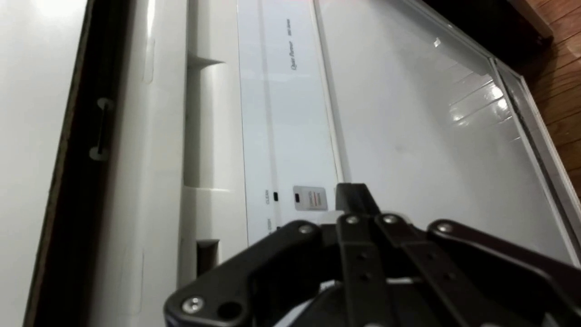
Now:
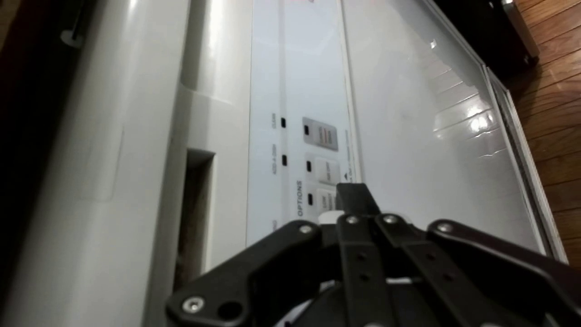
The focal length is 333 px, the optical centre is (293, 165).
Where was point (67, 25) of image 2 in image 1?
[93, 142]
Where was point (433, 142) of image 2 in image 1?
[430, 161]
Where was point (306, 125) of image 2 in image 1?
[296, 193]
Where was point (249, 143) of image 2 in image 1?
[247, 223]
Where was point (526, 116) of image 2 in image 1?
[545, 98]
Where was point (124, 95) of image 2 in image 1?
[141, 223]
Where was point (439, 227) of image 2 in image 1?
on the gripper
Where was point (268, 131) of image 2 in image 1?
[262, 208]
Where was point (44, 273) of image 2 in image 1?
out of view
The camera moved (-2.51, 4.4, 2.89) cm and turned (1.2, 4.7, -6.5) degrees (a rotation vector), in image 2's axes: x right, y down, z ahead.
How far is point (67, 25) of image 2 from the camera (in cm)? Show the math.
In image 1: (93, 142)
Lens distortion: small
With the camera's turn undone = (93, 142) rotated by (-1.2, -4.7, 6.5) degrees = (58, 123)
Shift in y = 123 - 25 = 98 px
Pixels from centre = 123 - 165 = -42 px
Depth = (focal length * move down - pixels from centre * move ahead) / shift = (333 * 4.4 - (-42) * 2.89) / 98 = (1465.2 - (-121.38)) / 98 = 1586.58 / 98 = 16.2 cm
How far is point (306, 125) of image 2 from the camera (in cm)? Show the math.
In image 1: (296, 193)
Lens distortion: small
With the camera's turn undone = (296, 193) rotated by (-1.2, -4.7, 6.5) degrees = (265, 199)
Shift in y = 199 - 125 = 74 px
Pixels from centre = 199 - 165 = 34 px
Depth = (focal length * move down - pixels from centre * move ahead) / shift = (333 * 4.4 - 34 * 2.89) / 74 = (1465.2 - 98.26) / 74 = 1366.94 / 74 = 18.5 cm
